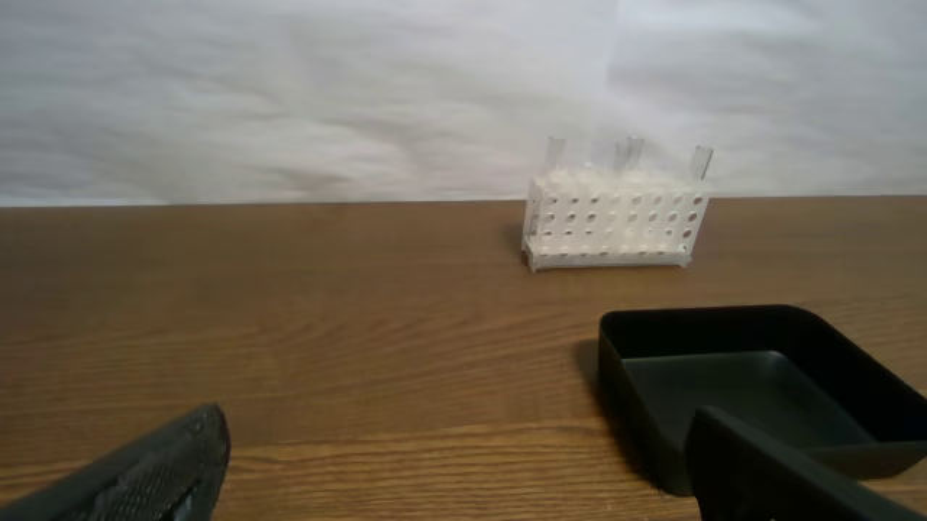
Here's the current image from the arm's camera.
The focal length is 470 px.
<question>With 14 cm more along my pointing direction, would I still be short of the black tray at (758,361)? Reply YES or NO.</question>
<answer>YES.</answer>
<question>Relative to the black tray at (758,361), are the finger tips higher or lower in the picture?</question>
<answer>Lower.</answer>
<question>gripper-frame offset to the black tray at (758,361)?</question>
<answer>24.2 cm to the right; 16.7 cm down; 24.2 cm forward.</answer>
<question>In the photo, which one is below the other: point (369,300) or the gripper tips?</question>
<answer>The gripper tips.</answer>
